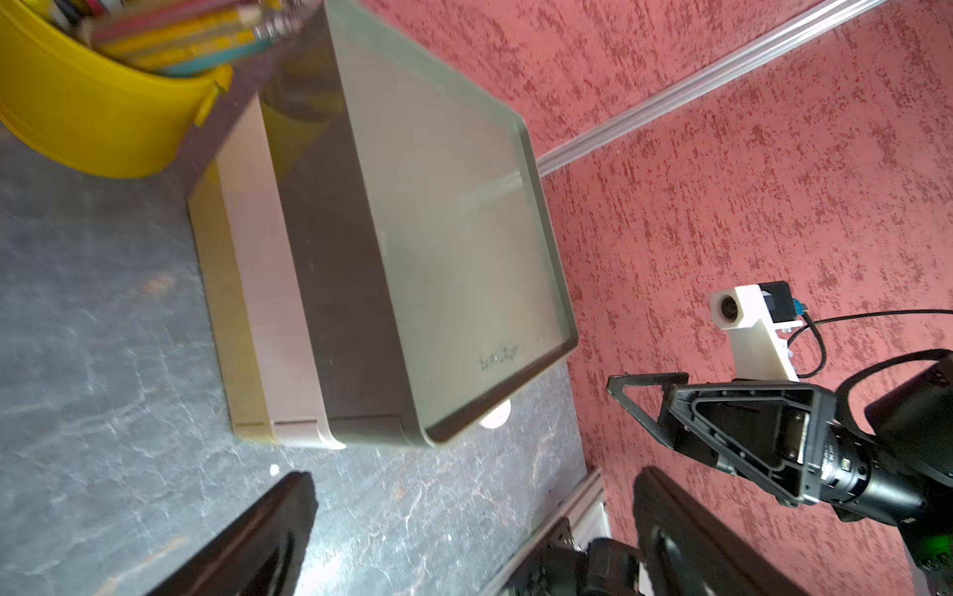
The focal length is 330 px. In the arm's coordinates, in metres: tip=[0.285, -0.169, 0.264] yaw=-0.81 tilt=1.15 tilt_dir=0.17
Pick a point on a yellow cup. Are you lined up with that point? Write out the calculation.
Yellow cup: at (88, 113)
Where the gripper would land if lowered straight down: (198, 458)
Error right in the picture ≈ -0.113 m
Error up in the picture ≈ 0.171 m
Picture right, in the arm's axes = (cos(yaw), sin(yaw)) = (cos(-0.81), sin(-0.81)) = (0.689, -0.724)
Picture up, in the arm's axes = (-sin(yaw), cos(yaw)) = (0.724, 0.689)
Move = error right × picture right + error up × picture up = -0.113 × (0.689, -0.724) + 0.171 × (0.724, 0.689) = (0.046, 0.200) m
New position = tip + move = (0.285, -0.169) + (0.046, 0.200) = (0.331, 0.031) m
Length of the move = √(0.046² + 0.200²) = 0.205 m
Lined up (within 0.02 m)? 0.205 ≥ 0.02, so no
